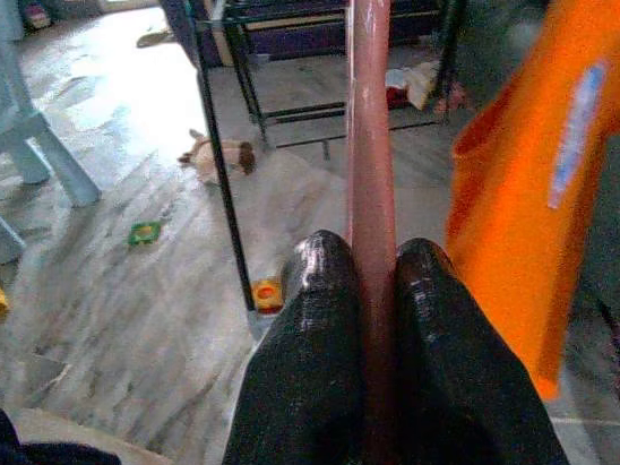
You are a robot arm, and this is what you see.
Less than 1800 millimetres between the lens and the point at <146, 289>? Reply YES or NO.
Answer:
YES
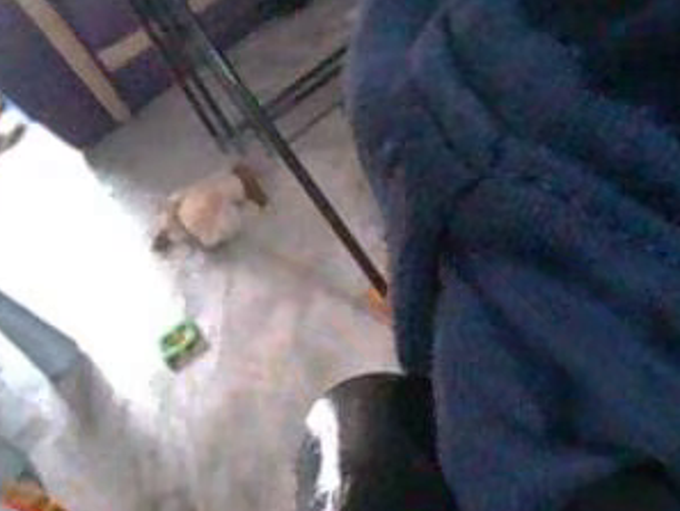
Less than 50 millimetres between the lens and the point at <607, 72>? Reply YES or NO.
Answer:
NO
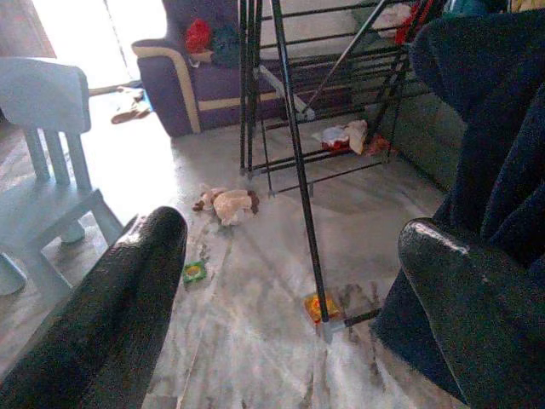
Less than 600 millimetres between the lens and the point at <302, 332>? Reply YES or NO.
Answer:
NO
